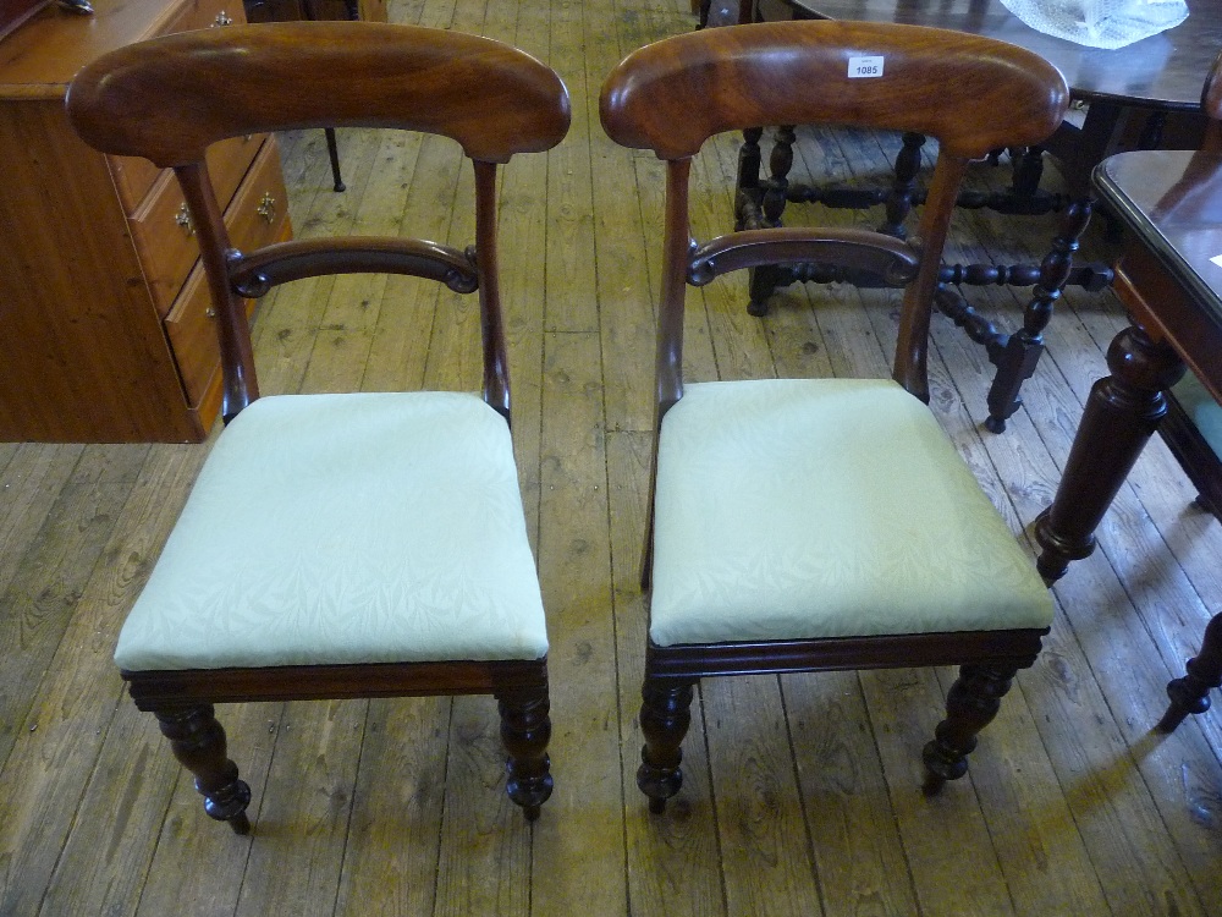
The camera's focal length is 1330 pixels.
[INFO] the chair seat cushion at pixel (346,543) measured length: 1.3 feet
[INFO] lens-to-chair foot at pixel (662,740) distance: 5.0 feet
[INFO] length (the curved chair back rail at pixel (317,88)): 1.7 feet
